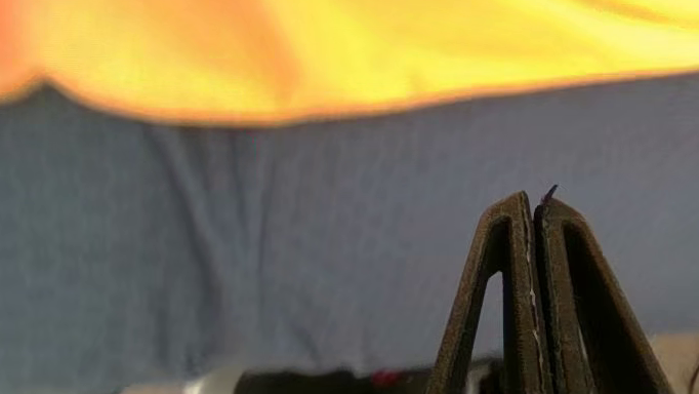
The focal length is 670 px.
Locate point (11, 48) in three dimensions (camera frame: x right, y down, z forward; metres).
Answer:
(-0.066, -0.029, 0.150)

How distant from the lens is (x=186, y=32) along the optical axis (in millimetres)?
165

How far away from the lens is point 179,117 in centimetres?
17.8

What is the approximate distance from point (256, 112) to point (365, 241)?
65 mm

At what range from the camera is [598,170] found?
0.837 feet

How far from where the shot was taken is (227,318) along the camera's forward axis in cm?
21.8

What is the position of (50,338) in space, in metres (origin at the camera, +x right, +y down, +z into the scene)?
(-0.080, 0.039, 0.199)

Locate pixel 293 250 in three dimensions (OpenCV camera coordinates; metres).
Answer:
(-0.016, 0.017, 0.213)

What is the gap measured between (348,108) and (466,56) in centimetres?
4.1

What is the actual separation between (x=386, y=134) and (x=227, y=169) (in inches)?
1.95

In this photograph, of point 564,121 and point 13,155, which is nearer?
point 13,155

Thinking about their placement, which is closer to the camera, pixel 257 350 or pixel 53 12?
pixel 53 12

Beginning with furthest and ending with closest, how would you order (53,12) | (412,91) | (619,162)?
(619,162)
(412,91)
(53,12)

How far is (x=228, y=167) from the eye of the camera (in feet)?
0.63

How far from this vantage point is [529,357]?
8.6 centimetres

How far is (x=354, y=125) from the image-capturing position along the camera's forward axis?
0.670ft

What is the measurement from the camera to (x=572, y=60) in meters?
0.21

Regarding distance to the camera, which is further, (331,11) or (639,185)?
(639,185)

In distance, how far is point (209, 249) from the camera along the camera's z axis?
199mm

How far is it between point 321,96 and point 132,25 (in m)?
0.05

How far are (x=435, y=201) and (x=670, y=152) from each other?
115 mm

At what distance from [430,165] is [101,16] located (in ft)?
0.35

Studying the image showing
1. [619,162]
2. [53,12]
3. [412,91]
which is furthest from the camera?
[619,162]
